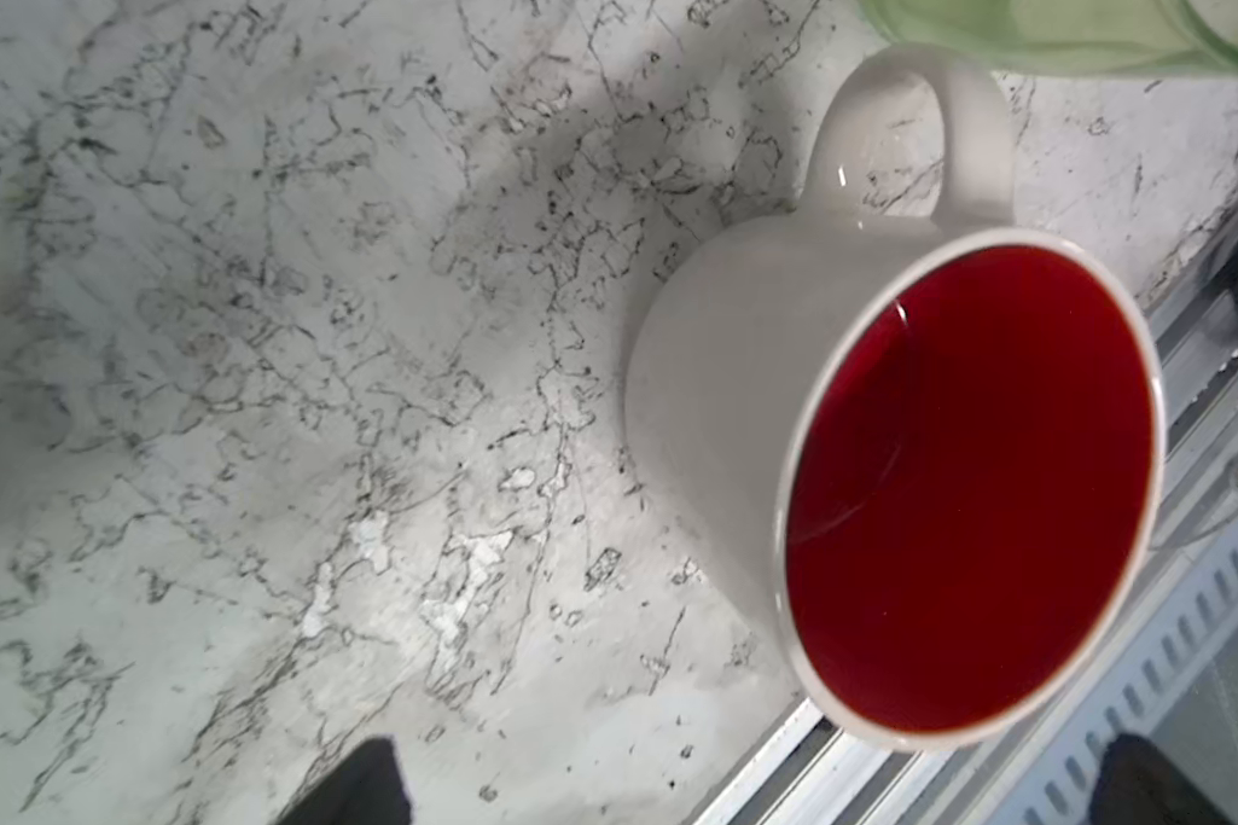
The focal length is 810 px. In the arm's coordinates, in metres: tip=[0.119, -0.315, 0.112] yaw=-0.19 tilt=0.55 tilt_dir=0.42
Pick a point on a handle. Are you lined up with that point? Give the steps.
Handle: pixel (977, 122)
Spot straight below the gripper: (534, 489)
Error right in the picture: about 0.064 m
Error up in the picture: about 0.073 m
Picture right, in the arm's axes = (cos(yaw), sin(yaw)) = (cos(-0.19), sin(-0.19)) = (0.982, -0.189)
Picture up, in the arm's axes = (-sin(yaw), cos(yaw)) = (0.189, 0.982)
Move = error right * picture right + error up * picture up = 0.064 * (0.982, -0.189) + 0.073 * (0.189, 0.982) = (0.077, 0.060) m
Target = tip + move = (0.119, -0.315) + (0.077, 0.060) = (0.196, -0.255) m
Distance to move = sqrt(0.077^2 + 0.060^2) = 0.098 m
Lined up (within 0.02 m)? 0.098 >= 0.02, so no
